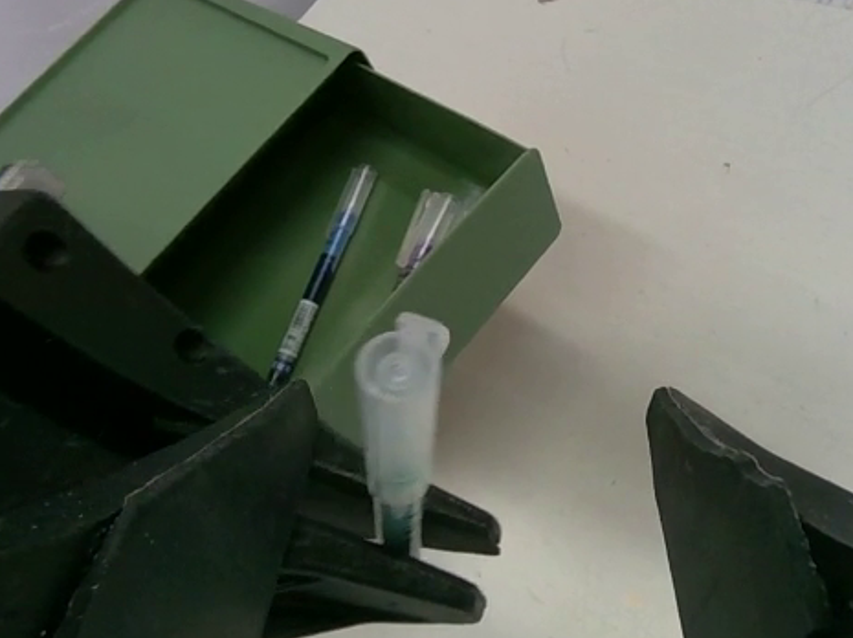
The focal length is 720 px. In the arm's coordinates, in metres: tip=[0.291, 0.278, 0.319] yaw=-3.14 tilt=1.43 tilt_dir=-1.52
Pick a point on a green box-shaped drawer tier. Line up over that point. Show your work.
Green box-shaped drawer tier: at (204, 125)
Where the gripper would land: (666, 618)
Error right in the image: about -0.181 m
Error up in the image: about 0.208 m
Image right, in the arm's axes = (cos(yaw), sin(yaw)) = (cos(-3.14), sin(-3.14)) = (-1.000, -0.002)
Image up, in the arm's axes = (-sin(yaw), cos(yaw)) = (0.002, -1.000)
Move = error right * image right + error up * image up = -0.181 * (-1.000, -0.002) + 0.208 * (0.002, -1.000) = (0.181, -0.208) m
Target = tip + move = (0.291, 0.278) + (0.181, -0.208) = (0.472, 0.070) m
Distance to move = sqrt(0.181^2 + (-0.208)^2) = 0.276 m
Already lined up (within 0.02 m)? 0.276 >= 0.02, so no
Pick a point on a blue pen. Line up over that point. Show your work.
Blue pen: at (358, 186)
Where the gripper would land: (666, 618)
Error right in the image: about -0.125 m
Error up in the image: about 0.202 m
Image right, in the arm's axes = (cos(yaw), sin(yaw)) = (cos(-3.14), sin(-3.14)) = (-1.000, -0.002)
Image up, in the arm's axes = (-sin(yaw), cos(yaw)) = (0.002, -1.000)
Move = error right * image right + error up * image up = -0.125 * (-1.000, -0.002) + 0.202 * (0.002, -1.000) = (0.125, -0.202) m
Target = tip + move = (0.291, 0.278) + (0.125, -0.202) = (0.416, 0.076) m
Distance to move = sqrt(0.125^2 + (-0.202)^2) = 0.238 m
Already lined up (within 0.02 m)? 0.238 >= 0.02, so no
